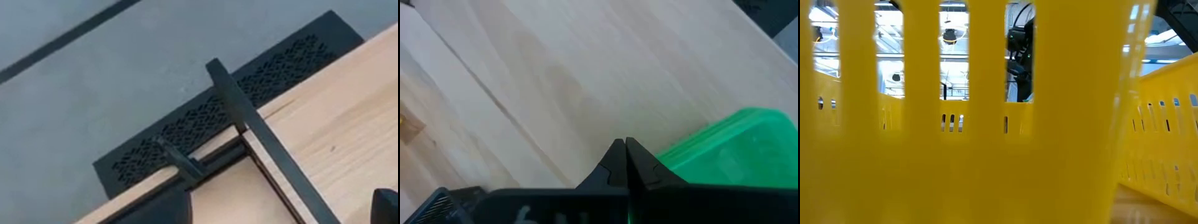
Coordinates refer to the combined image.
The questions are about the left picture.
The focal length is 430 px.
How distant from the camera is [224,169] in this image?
1.595 feet

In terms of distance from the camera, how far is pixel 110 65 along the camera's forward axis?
1.824 meters

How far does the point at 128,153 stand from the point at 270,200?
475 millimetres

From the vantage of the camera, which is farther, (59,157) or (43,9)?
(43,9)

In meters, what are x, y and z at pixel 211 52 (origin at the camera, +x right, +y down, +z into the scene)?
(0.054, -0.233, 1.697)

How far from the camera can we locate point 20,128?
1.795 m

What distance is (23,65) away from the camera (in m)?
1.980

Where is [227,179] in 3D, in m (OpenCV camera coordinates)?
(0.033, 0.077, 0.481)

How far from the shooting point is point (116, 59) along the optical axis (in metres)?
1.826

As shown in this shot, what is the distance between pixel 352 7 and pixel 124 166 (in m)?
1.158

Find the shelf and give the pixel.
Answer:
(292,185)

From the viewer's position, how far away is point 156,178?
0.497 meters

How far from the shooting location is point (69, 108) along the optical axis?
1770 mm

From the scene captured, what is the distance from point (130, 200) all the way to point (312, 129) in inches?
8.68

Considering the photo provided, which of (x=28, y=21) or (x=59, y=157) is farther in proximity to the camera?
(x=28, y=21)

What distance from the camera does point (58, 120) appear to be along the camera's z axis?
175.8cm

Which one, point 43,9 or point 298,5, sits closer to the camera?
point 298,5

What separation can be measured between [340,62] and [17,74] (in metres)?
1.783
